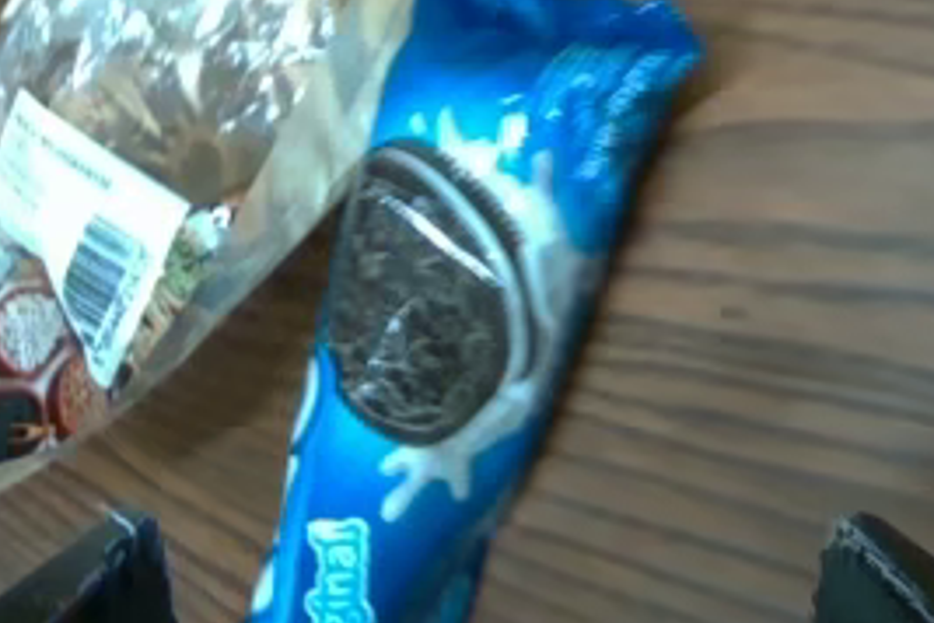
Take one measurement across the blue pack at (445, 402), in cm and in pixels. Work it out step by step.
True size: about 4.2 cm
Opposite edges: (312, 357), (540, 434)
Apparent size = sqrt((540 - 312)^2 + (434 - 357)^2) = 241 px
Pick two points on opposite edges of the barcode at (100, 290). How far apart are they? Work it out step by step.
True size: about 2.3 cm
Opposite edges: (85, 344), (117, 230)
Apparent size = sqrt((117 - 85)^2 + (344 - 230)^2) = 118 px
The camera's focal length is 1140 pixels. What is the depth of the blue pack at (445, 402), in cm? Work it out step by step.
Depth = focal length * true size / apparent size = 1140 * 4.2 / 241 = 19.9 cm
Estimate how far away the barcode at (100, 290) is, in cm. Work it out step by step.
Depth = focal length * true size / apparent size = 1140 * 2.3 / 118 = 22.2 cm
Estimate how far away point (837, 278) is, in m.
0.187
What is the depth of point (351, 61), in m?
0.212
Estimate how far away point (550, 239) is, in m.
0.182
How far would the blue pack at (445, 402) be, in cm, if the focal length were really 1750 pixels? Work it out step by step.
Depth = focal length * true size / apparent size = 1750 * 4.2 / 241 = 30.5 cm
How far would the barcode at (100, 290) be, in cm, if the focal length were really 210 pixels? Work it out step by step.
Depth = focal length * true size / apparent size = 210 * 2.3 / 118 = 4.1 cm
